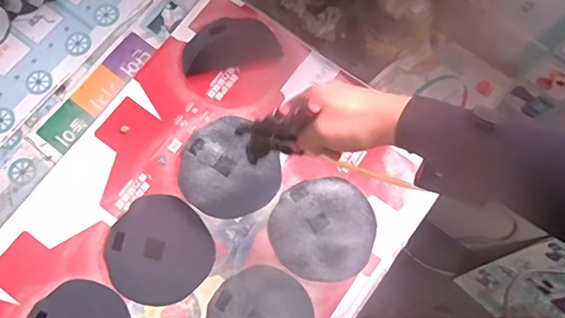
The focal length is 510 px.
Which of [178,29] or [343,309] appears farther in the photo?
[178,29]

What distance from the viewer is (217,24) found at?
808 mm

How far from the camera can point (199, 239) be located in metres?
0.699

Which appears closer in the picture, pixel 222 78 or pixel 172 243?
pixel 172 243

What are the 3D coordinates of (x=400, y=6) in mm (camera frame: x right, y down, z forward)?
(158, -204, 704)

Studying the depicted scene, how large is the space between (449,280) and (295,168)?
37.78 inches

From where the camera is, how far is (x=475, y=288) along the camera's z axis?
1460 millimetres

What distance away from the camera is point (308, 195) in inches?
28.87

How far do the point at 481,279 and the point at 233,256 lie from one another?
0.969m

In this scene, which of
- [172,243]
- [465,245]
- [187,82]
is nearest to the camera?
[172,243]

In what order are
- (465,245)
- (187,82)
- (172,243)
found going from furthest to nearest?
(465,245), (187,82), (172,243)

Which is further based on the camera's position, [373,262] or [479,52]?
[479,52]

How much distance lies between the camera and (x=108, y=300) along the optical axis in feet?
2.189

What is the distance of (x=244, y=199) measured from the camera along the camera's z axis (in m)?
0.732

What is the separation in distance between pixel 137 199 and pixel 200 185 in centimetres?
9.2

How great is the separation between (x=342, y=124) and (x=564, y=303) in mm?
1133

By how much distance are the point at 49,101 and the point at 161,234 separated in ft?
0.895

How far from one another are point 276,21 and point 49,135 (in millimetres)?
394

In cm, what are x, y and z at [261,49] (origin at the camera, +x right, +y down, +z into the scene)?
(-3.5, -17.1, 80.6)

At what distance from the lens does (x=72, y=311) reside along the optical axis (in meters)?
0.658

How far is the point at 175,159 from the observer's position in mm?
734

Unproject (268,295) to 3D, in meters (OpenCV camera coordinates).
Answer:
(-0.019, 0.187, 0.689)

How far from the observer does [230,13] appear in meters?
0.813
